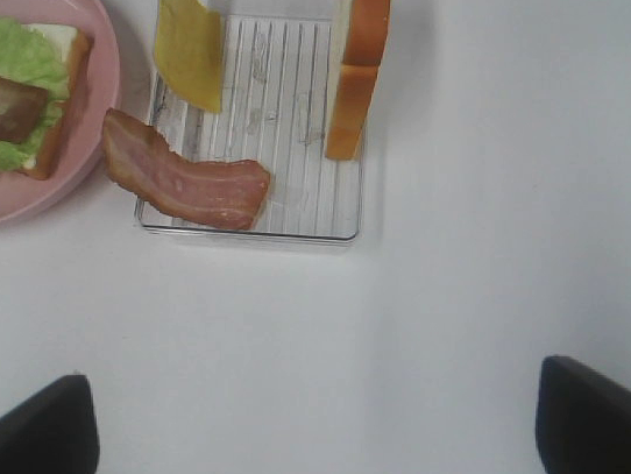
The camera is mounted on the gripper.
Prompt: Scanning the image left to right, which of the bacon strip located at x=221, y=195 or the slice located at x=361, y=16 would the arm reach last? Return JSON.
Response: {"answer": "the slice"}

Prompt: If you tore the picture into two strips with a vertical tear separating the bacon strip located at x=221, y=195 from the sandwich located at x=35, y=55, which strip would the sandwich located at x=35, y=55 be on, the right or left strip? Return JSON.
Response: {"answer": "left"}

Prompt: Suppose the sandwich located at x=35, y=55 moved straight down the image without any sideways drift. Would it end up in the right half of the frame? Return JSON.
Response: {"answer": "no"}

